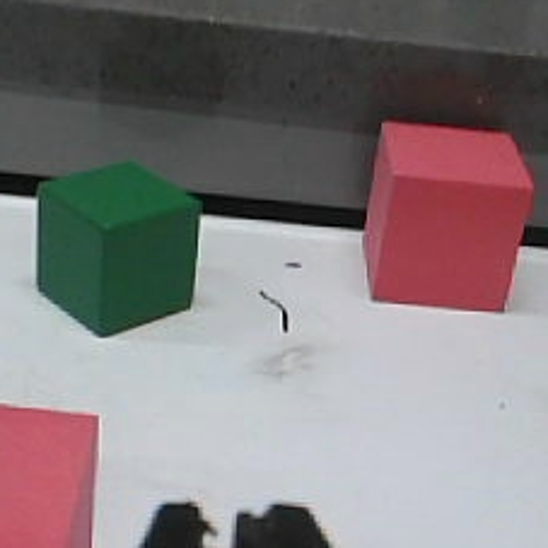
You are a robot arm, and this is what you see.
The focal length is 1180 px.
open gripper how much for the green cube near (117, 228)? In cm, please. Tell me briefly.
The green cube near (117, 228) is approximately 6.3 cm in width.
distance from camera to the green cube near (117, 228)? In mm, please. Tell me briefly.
The camera sees the green cube near (117, 228) at a depth of 450 mm.
